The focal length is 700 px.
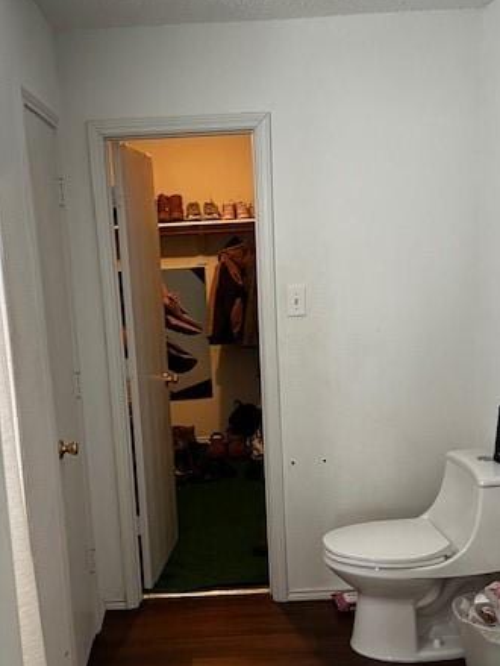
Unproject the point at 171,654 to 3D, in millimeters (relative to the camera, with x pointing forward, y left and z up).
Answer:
(2760, 315, -1299)

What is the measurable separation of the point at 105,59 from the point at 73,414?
1436 millimetres

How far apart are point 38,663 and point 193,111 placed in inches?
84.2

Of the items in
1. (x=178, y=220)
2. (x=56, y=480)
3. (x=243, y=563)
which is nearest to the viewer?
(x=56, y=480)

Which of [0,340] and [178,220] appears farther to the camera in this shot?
[178,220]

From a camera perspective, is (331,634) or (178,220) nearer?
(331,634)

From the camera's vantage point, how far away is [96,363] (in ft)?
9.88

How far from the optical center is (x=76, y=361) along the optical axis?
291 centimetres

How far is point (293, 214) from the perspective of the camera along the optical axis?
3002 millimetres

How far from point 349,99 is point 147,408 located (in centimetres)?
162

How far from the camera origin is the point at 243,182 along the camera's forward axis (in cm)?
510

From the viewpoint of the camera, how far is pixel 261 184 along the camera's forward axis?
298cm

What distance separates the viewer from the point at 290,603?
316 cm

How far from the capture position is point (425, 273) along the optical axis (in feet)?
10.0

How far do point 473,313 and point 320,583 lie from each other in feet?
4.55

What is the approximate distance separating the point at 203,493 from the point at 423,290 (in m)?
2.30

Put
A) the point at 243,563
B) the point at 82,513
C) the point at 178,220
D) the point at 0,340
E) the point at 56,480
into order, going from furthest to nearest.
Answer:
the point at 178,220, the point at 243,563, the point at 82,513, the point at 56,480, the point at 0,340

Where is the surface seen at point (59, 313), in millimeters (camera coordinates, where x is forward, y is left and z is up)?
(2625, 714, 73)

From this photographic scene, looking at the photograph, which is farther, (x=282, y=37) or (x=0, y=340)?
(x=282, y=37)

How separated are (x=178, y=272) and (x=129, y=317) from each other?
211cm

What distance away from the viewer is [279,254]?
3013 millimetres

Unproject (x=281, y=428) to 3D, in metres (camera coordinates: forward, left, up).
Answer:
(3.09, -0.14, -0.42)

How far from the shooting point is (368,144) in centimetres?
300
